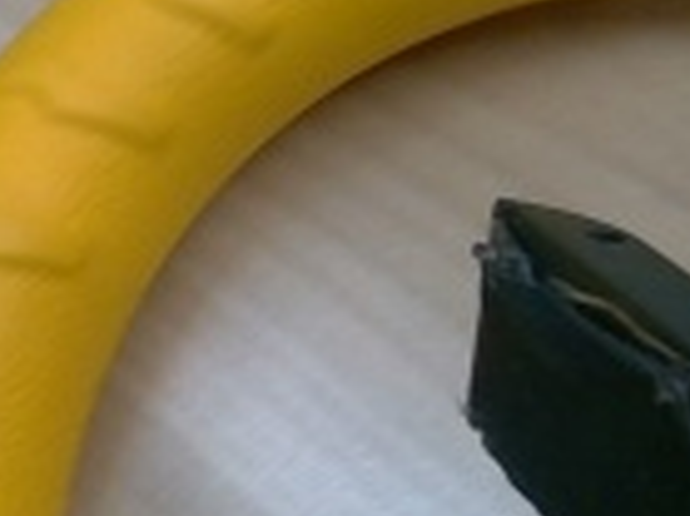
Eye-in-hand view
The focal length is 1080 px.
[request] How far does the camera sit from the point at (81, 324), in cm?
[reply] about 14.6 cm
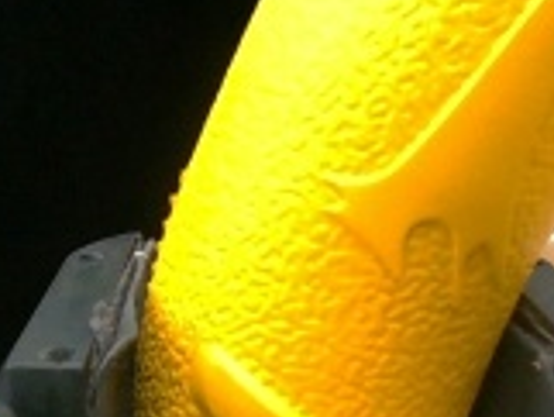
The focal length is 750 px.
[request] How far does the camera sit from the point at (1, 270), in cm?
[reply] about 118.4 cm
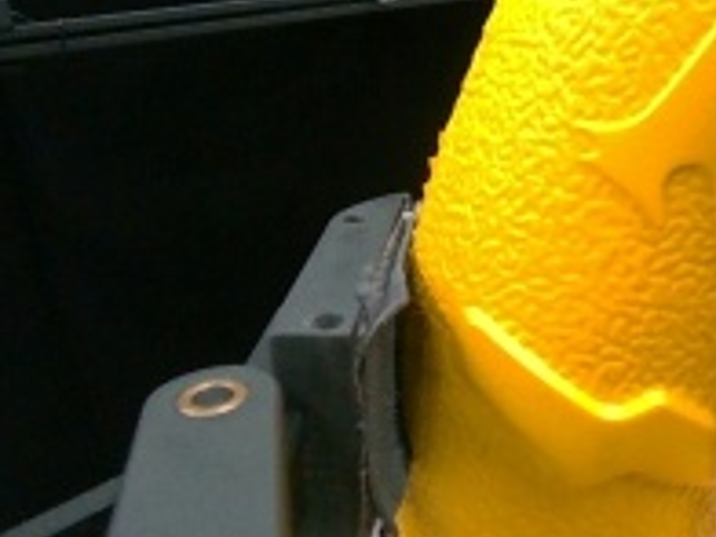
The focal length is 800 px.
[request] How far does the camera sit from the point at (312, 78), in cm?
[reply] about 126.1 cm
